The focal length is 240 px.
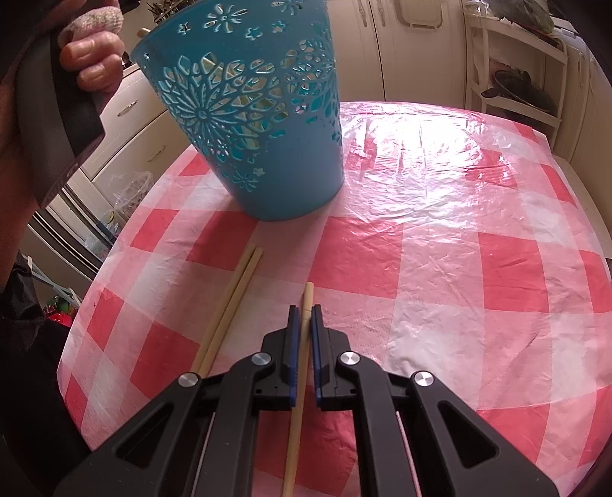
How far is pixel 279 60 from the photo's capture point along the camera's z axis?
0.08m

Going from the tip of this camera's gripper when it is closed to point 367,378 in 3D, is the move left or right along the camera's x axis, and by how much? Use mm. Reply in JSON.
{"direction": "right", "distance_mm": 19}

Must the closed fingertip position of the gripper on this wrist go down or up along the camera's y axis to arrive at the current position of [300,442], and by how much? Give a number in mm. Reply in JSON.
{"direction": "down", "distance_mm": 57}

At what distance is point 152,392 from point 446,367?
0.611ft

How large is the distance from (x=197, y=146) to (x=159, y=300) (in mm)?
123

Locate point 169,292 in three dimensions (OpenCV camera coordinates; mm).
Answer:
(-110, 29, 166)

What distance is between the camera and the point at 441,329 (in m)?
0.11

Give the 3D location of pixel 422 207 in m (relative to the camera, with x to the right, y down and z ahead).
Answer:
(0.085, -0.036, 0.155)

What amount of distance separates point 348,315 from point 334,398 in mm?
64

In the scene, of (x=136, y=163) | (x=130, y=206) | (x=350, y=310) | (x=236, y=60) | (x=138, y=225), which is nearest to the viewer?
(x=236, y=60)

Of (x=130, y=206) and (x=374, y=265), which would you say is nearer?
(x=374, y=265)

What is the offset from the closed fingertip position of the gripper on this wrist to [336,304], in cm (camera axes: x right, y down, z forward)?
(1.6, -0.9, 0.3)

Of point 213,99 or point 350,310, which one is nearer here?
point 213,99

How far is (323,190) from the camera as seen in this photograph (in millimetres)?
168

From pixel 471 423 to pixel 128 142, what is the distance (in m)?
1.39

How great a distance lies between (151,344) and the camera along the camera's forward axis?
0.14m

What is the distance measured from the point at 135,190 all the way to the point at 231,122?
1060 mm

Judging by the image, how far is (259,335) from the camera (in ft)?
0.43

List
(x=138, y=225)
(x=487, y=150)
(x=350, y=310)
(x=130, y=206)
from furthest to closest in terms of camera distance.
(x=130, y=206) > (x=138, y=225) > (x=487, y=150) > (x=350, y=310)

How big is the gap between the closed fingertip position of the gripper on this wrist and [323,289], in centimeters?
2.1

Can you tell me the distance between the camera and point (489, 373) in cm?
8.4

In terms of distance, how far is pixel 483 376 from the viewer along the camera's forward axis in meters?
0.08

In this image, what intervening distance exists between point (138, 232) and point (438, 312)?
299 mm

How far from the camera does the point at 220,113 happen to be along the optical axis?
0.10 metres

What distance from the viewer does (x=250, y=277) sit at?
156mm

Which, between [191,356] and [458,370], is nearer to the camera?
[458,370]

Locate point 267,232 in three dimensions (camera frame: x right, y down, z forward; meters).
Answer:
(-0.029, -0.018, 0.177)
